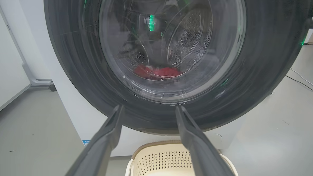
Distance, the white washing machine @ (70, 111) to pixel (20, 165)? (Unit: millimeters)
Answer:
410 mm.
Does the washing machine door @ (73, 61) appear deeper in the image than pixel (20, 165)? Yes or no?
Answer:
No.
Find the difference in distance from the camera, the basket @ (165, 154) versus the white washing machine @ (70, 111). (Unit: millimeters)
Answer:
73 mm.
